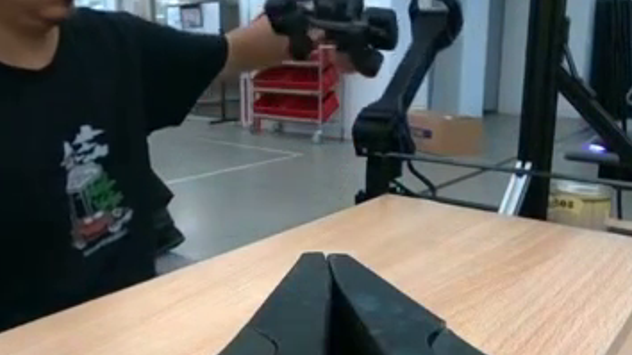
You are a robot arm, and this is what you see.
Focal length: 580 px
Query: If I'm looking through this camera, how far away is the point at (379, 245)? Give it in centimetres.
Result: 35.5 cm or so.
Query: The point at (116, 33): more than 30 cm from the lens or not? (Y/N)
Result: Y
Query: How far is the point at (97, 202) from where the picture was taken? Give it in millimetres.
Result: 629 mm.
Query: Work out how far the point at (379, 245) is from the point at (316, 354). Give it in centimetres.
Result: My estimate is 29.1 cm.
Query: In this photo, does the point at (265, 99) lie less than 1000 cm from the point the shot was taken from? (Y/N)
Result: Y
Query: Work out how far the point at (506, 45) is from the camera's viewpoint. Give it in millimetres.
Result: Approximately 4953 mm.
